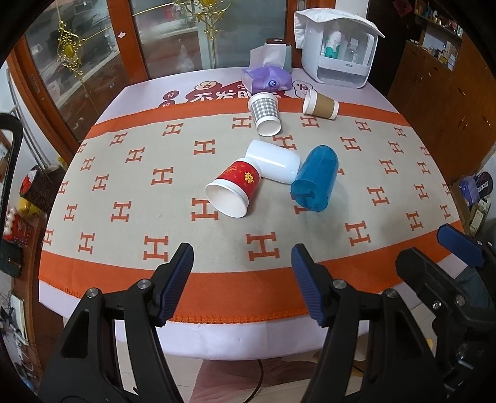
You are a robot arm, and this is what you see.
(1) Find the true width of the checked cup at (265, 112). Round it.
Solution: 6 cm.
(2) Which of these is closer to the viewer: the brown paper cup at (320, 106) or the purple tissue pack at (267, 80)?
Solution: The brown paper cup.
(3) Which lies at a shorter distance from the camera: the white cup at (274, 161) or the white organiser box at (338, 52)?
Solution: The white cup.
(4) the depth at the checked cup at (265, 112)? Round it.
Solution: 40 cm.
